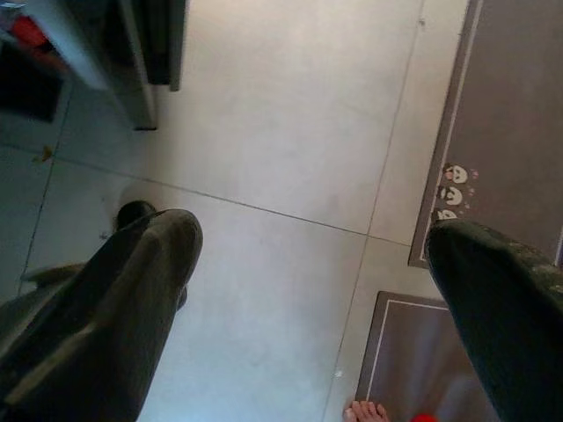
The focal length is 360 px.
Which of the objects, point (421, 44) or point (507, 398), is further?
point (421, 44)

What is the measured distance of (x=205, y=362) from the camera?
25.26 inches

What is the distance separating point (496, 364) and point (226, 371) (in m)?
0.655

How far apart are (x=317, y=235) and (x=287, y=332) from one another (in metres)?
0.193

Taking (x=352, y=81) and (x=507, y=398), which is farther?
(x=352, y=81)

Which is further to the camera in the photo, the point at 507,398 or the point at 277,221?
the point at 277,221

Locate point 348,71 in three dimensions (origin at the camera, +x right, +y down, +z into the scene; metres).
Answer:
(0.126, -0.254, 0.667)

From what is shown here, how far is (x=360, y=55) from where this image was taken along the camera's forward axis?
67.0 cm

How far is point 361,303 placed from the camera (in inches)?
27.67

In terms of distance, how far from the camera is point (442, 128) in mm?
715

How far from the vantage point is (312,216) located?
2.199 feet

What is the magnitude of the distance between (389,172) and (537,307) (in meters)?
0.665

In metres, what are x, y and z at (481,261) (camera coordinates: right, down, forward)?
(0.044, 0.012, 0.078)

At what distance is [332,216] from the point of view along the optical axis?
2.229 feet

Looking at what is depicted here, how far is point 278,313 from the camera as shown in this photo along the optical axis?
2.185ft

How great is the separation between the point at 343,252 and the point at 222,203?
25.0cm

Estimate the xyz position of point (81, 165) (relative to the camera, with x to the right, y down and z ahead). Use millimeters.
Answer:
(-329, -68, 583)

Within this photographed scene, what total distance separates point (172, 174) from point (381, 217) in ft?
1.315

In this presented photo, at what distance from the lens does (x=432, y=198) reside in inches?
28.22

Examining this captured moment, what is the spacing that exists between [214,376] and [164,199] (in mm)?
335

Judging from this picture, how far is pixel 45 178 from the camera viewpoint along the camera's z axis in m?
0.574
